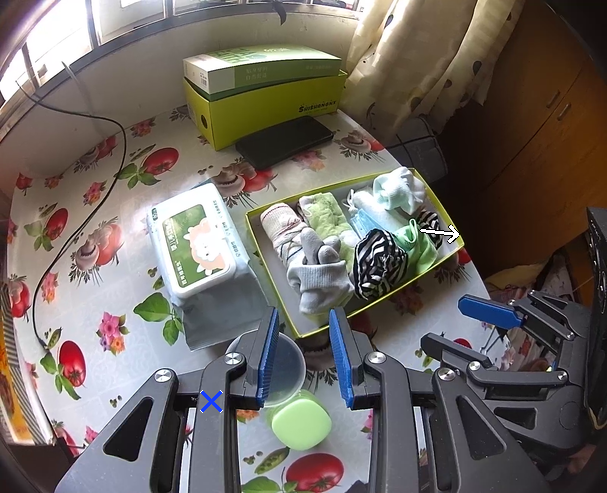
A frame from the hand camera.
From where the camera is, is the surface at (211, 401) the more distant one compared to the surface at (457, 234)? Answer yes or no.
no
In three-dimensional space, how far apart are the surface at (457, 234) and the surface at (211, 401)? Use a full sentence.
As the crow flies, the surface at (457, 234) to the surface at (211, 401) is 14.6 in.
